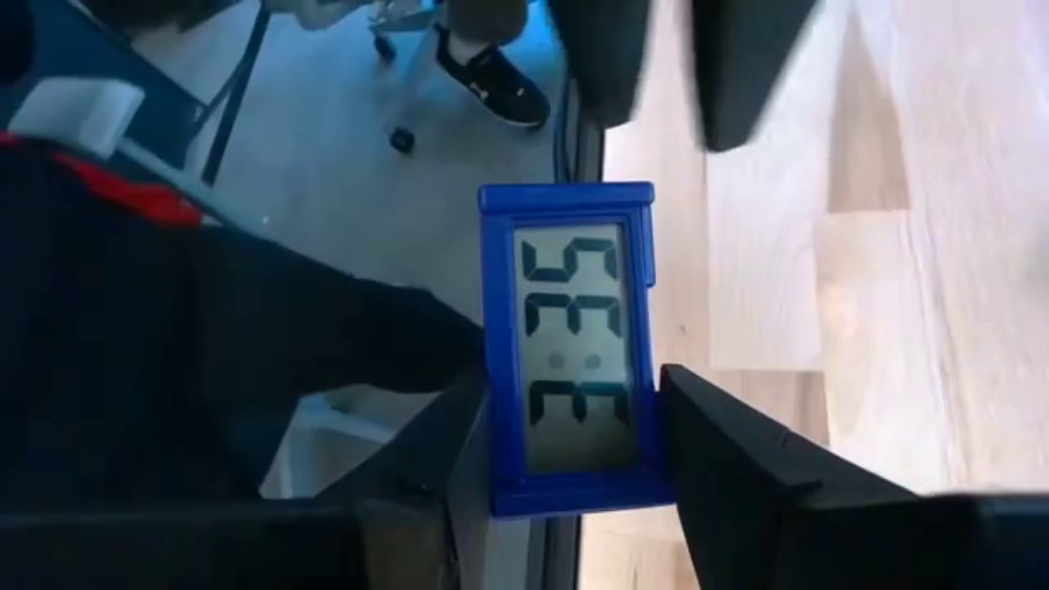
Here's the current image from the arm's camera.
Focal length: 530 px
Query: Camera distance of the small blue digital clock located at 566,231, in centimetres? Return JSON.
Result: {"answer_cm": 10.5}
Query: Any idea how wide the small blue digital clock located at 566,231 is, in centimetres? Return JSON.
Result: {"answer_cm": 3.1}
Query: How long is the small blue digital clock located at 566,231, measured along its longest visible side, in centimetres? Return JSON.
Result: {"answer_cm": 6.1}
